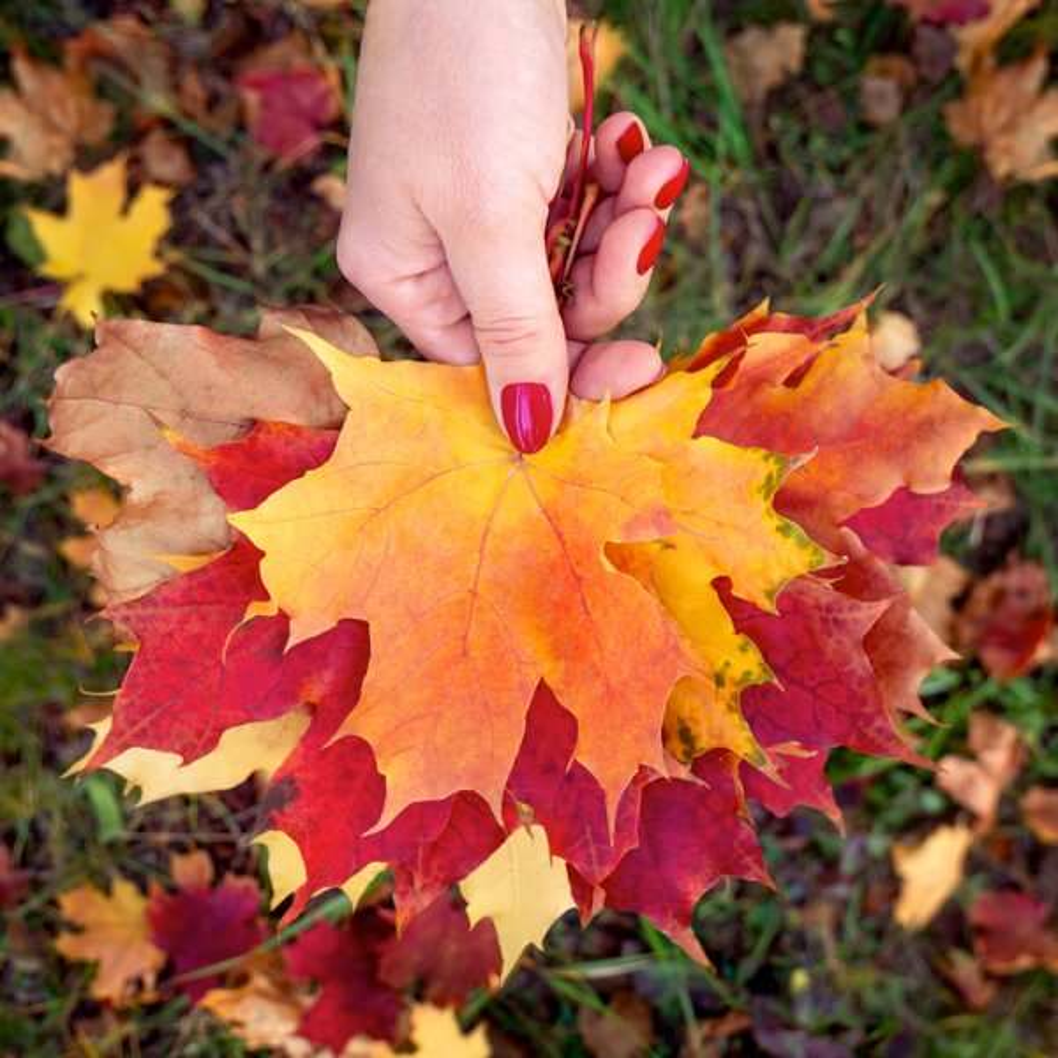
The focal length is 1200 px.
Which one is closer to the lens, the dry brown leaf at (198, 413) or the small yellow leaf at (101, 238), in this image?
The dry brown leaf.

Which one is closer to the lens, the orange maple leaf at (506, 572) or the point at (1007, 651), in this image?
The orange maple leaf at (506, 572).

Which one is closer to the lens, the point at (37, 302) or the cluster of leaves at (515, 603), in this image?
The cluster of leaves at (515, 603).

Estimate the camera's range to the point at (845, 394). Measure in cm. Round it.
About 27 centimetres.

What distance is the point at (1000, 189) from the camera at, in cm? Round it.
About 49 centimetres.

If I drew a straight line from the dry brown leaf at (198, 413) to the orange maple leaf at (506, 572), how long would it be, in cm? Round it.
About 8 centimetres.

